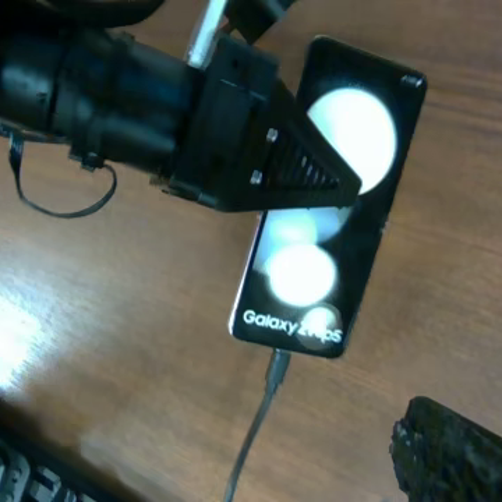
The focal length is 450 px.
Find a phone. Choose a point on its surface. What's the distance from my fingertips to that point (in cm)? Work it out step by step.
Where the fingertips would meet: at (187, 416), depth ≈ 9.5 cm
Phone: at (361, 92), depth ≈ 25.0 cm
Ahead = object depth − fingertip depth = 25.0 − 9.5 = 15.5 cm
Right of the fingertips ≈ 9.6 cm
Down from the fingertips ≈ -12.2 cm
Straight-line distance = √(ahead² + right² + down²) = √(15.5² + 9.6² + (-12.2)²) = 21.9 cm
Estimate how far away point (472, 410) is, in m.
0.261
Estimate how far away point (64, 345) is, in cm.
37.8
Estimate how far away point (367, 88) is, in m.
0.250
